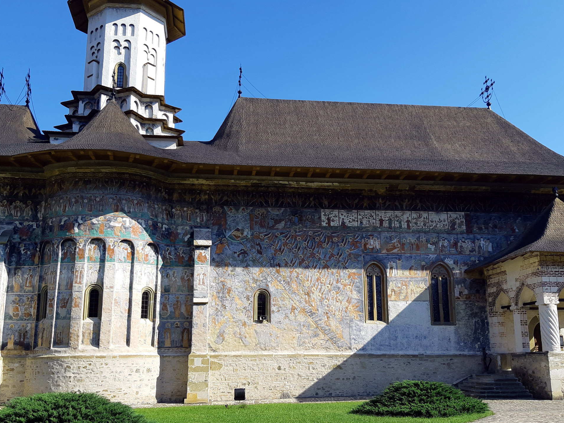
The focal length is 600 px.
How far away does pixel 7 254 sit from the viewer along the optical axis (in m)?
15.8

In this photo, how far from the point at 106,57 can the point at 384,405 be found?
48.8 ft

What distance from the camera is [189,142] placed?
18.9m

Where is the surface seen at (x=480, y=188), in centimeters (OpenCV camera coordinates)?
(585, -67, 1782)

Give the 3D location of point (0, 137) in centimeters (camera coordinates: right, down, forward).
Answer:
(-825, -215, 1740)

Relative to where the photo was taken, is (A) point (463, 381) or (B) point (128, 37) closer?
(A) point (463, 381)

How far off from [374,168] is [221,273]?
5.10 meters

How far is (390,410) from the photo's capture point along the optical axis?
36.7 ft

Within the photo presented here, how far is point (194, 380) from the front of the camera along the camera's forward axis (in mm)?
15205

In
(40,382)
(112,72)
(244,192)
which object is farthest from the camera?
(112,72)

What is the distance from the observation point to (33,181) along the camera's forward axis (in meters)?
16.5

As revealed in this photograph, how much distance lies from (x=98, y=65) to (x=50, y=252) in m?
7.79

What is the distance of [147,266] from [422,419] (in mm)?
8249

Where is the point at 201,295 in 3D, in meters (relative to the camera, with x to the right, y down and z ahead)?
(-2.14, 2.21, 15.86)

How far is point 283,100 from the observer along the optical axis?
812 inches

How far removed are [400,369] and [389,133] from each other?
7.56m

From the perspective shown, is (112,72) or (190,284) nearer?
(190,284)

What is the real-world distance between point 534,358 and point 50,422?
38.4ft

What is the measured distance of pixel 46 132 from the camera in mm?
18053

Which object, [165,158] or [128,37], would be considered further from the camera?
[128,37]

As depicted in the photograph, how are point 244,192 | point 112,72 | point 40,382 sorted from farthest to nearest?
point 112,72 → point 244,192 → point 40,382

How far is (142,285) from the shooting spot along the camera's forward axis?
1554cm

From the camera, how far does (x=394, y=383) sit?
11973 mm
